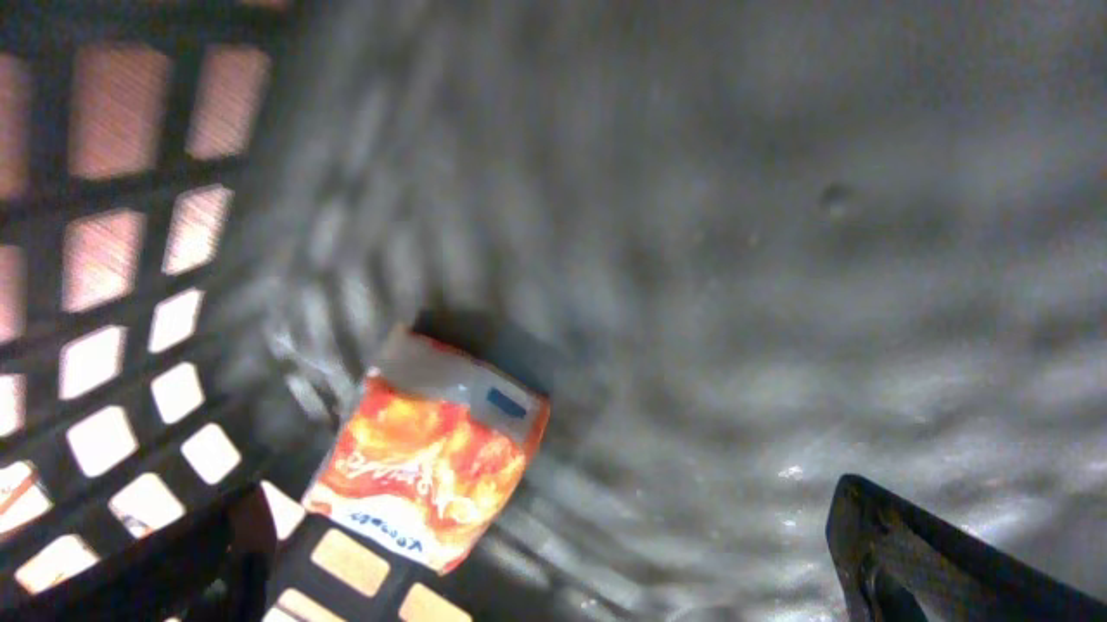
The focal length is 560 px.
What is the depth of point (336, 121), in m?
0.141
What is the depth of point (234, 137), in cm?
13.1
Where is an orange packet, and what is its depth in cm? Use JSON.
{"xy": [440, 437], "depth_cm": 15.4}
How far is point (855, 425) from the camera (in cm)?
14.0
